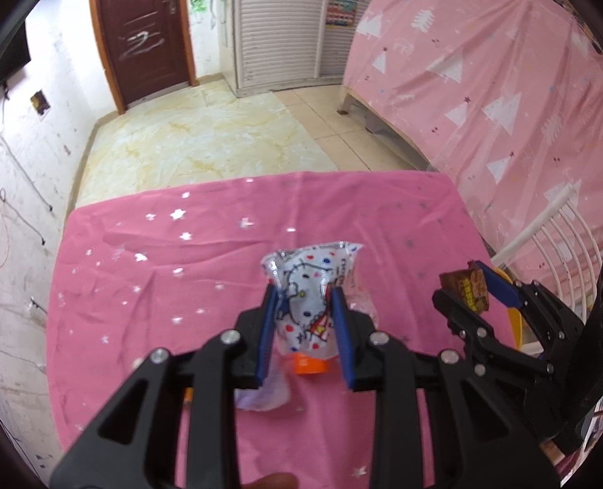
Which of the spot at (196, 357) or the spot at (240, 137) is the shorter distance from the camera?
The spot at (196, 357).
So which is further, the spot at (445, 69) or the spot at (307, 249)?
The spot at (445, 69).
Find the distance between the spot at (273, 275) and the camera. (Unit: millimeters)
Around 122 mm.
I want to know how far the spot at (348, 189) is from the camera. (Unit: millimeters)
Around 272 mm.
